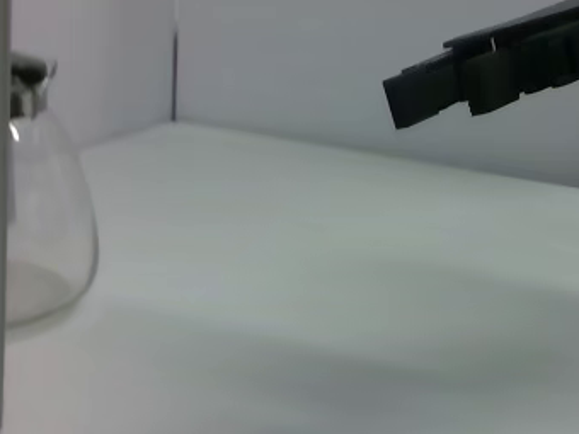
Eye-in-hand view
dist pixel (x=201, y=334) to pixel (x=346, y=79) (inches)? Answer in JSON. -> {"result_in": 17.4}
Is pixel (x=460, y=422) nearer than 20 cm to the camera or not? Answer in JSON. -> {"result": false}
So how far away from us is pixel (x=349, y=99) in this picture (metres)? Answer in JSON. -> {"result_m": 0.899}
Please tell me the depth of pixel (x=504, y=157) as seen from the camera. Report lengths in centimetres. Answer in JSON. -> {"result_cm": 87.1}
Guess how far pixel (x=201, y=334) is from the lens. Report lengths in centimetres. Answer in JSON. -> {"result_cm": 50.0}
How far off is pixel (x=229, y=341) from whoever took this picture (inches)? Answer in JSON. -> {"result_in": 19.4}
